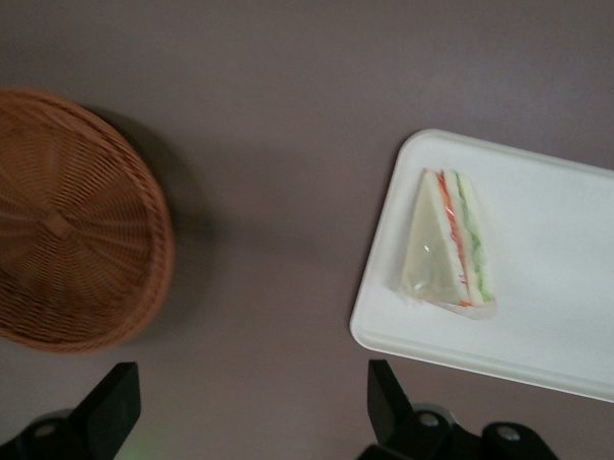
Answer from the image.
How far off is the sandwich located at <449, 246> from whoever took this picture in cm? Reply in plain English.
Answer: The z-distance from the camera to the sandwich located at <449, 246> is 42.3 cm.
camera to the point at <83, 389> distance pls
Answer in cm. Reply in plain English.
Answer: The distance from the camera to the point at <83, 389> is 53.7 cm.
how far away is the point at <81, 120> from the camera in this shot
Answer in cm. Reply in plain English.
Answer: Looking through the camera, the point at <81, 120> is about 37.9 cm away.
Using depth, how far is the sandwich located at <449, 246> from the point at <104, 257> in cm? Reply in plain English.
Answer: Measured point to point, the sandwich located at <449, 246> and the point at <104, 257> are 39.6 cm apart.
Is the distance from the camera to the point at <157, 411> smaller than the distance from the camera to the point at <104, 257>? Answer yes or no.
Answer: no
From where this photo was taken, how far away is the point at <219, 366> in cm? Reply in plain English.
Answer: The point at <219, 366> has a depth from the camera of 51.5 cm.
